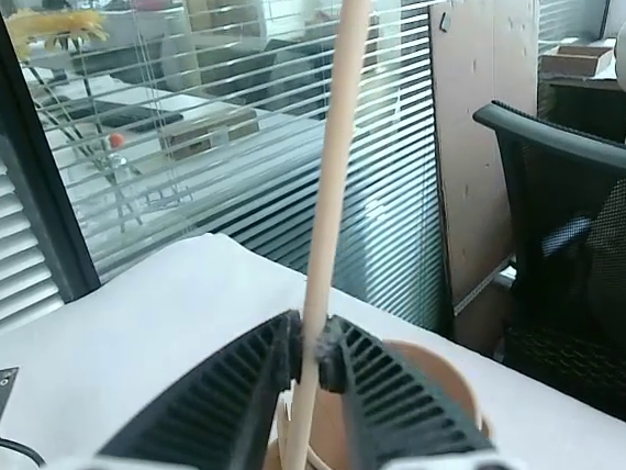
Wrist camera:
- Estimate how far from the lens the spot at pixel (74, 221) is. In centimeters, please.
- About 60.6 cm.
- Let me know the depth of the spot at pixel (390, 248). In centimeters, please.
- About 115.4 cm.
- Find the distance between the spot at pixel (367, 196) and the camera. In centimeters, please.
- About 104.4 cm.
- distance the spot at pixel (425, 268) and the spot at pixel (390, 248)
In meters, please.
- About 0.177 m.
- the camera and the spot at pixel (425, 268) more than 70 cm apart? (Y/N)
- Y.
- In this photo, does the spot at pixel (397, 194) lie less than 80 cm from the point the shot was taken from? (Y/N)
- N.
